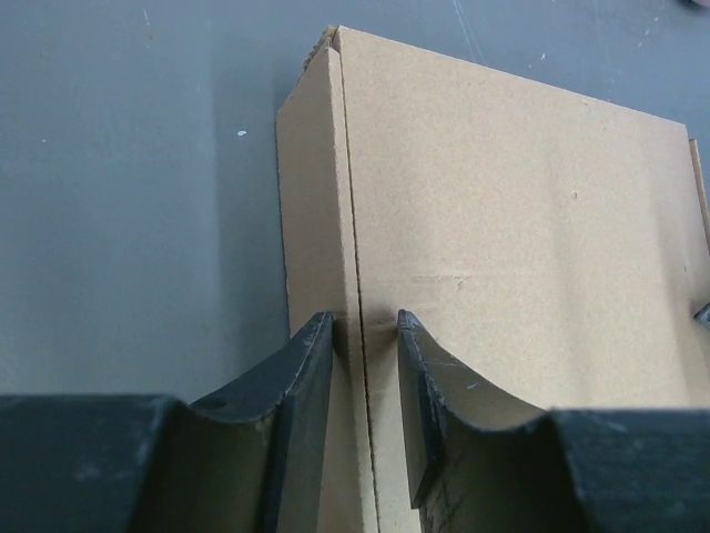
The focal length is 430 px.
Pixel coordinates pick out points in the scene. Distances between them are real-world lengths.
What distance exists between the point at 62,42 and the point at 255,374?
16.0cm

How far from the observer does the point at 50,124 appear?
0.159 m

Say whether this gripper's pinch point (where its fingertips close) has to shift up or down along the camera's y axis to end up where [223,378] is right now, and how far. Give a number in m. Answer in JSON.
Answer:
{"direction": "down", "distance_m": 0.026}

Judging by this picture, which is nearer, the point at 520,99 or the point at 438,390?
the point at 438,390

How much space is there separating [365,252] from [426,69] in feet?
0.272

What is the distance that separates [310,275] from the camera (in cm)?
16.6

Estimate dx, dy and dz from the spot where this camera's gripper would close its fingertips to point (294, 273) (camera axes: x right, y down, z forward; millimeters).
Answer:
(-29, -16, 32)

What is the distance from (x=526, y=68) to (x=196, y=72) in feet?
0.738

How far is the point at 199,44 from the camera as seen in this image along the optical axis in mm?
190

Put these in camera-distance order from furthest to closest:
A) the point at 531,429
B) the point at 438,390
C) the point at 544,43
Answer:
1. the point at 544,43
2. the point at 438,390
3. the point at 531,429

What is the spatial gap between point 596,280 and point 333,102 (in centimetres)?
14.7

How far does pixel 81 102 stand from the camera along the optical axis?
16.5 cm

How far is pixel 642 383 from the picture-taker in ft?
0.686

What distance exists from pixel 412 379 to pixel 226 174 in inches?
5.19

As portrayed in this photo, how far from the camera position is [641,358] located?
0.694 feet

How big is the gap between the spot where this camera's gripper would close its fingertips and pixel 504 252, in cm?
6.9

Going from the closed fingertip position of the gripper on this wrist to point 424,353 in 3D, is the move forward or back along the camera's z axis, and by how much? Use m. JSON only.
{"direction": "back", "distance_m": 0.046}

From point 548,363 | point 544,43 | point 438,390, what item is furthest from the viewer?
point 544,43

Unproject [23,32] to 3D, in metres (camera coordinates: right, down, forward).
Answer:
(-0.124, -0.087, 0.159)

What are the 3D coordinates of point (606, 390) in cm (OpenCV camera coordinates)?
(11.2, 5.6, 19.6)

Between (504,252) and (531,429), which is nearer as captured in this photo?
(531,429)

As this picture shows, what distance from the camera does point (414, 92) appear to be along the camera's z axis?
0.168m

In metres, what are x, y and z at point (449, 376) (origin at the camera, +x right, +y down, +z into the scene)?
(0.018, 0.023, 0.089)

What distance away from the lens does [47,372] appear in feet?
0.490

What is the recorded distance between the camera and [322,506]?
0.144 metres

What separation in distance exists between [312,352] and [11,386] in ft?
0.375

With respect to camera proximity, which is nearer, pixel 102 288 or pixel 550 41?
pixel 102 288
